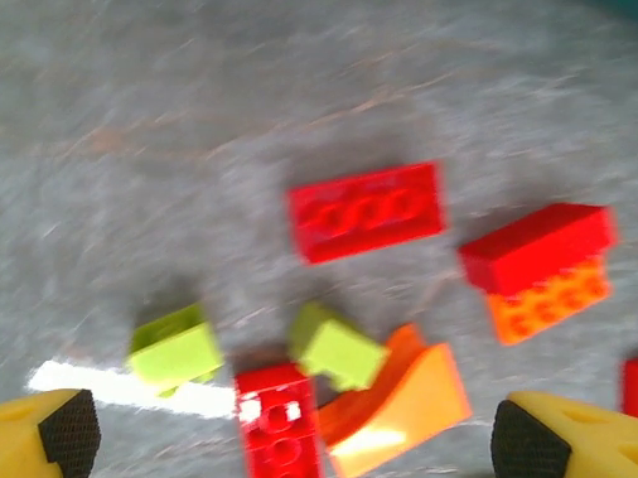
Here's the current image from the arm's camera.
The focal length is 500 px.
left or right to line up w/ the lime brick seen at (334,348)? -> Right, judging by the image.
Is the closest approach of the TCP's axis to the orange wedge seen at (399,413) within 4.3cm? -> nope
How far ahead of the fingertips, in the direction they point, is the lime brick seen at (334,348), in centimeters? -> The lime brick seen at (334,348): 9.1cm.
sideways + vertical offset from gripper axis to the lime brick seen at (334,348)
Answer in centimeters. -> The in-plane displacement from the gripper axis to the lime brick seen at (334,348) amounts to 1.6cm to the right and 5.9cm down.
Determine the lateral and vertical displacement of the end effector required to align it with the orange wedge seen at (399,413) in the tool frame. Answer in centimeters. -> The gripper should go 4.4cm to the right and 9.0cm down.
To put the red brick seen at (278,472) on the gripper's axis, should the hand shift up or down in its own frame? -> In the gripper frame, the vertical direction toward the red brick seen at (278,472) is down.
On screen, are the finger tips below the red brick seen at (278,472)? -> Nope.
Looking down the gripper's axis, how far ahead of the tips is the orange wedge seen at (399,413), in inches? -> Close to 3.4in.
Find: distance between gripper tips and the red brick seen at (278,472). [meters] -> It's 0.140m.
